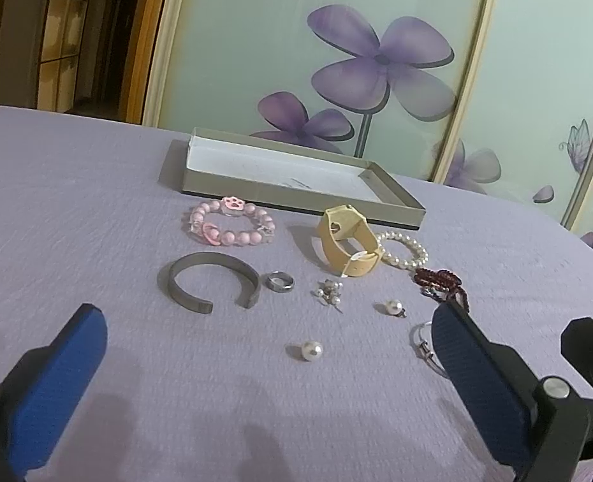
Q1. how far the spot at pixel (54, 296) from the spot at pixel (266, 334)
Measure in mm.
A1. Just about 141 millimeters.

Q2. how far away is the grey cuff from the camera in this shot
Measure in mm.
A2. 283 millimeters from the camera.

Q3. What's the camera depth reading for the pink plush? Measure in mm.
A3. I don't see a pink plush.

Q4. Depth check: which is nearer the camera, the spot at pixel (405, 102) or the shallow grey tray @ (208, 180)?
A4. It looks like the shallow grey tray @ (208, 180) is nearer.

